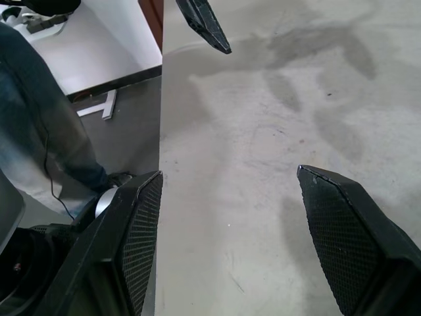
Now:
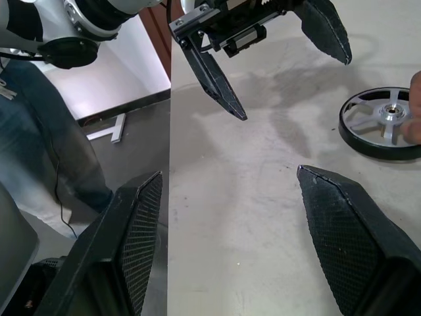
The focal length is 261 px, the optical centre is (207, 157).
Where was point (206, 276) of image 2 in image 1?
[196, 237]
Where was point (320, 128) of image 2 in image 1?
[315, 93]
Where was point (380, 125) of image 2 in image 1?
moved
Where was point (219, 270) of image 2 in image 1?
[209, 232]
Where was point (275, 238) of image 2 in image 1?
[267, 200]
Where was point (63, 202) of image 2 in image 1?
[53, 177]
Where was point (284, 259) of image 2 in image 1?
[275, 220]
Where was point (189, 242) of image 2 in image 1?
[179, 205]
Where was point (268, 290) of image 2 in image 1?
[259, 250]
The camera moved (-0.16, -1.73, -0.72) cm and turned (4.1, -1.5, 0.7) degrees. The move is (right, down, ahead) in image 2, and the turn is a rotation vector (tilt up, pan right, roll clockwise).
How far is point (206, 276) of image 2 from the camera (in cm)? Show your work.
Match in image 1: (196, 237)
Lens distortion: small
Corrected for the turn = (196, 237) rotated by (-4.1, 1.5, -0.7) degrees = (204, 258)
Disparity in y = 258 - 276 = -18 px
Pixels from centre = 258 - 157 = 101 px
Depth = (focal length · move down - pixels from centre · move ahead) / disparity = (261 · (-1.73) - 101 · (-0.72)) / (-18) = (-451.53 - (-72.72)) / (-18) = -378.81 / (-18) = 21.0 cm
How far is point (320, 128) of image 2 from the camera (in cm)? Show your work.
Match in image 1: (315, 93)
Lens distortion: small
Corrected for the turn = (315, 93) rotated by (-4.1, 1.5, -0.7) degrees = (321, 111)
Disparity in y = 111 - 128 = -17 px
Pixels from centre = 111 - 157 = -46 px
Depth = (focal length · move down - pixels from centre · move ahead) / disparity = (261 · (-1.73) - (-46) · (-0.72)) / (-17) = (-451.53 - 33.12) / (-17) = -484.65 / (-17) = 28.5 cm
